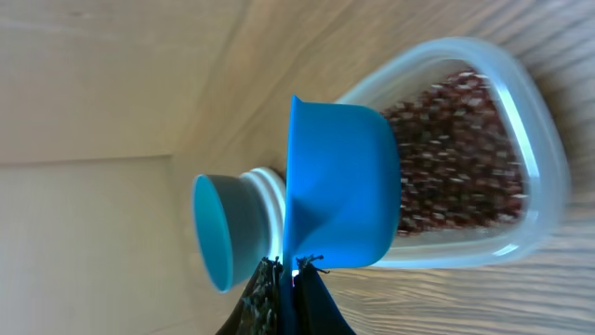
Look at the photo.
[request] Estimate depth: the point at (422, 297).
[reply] ~25.5 cm
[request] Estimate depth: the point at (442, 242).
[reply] ~18.0 cm
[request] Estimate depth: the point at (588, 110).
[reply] ~15.7 cm
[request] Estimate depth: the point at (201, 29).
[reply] ~51.8 cm
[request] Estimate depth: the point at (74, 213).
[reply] ~92.6 cm
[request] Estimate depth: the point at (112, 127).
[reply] ~82.5 cm
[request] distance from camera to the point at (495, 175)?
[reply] ~15.8 cm
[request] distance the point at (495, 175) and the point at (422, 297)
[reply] ~14.5 cm
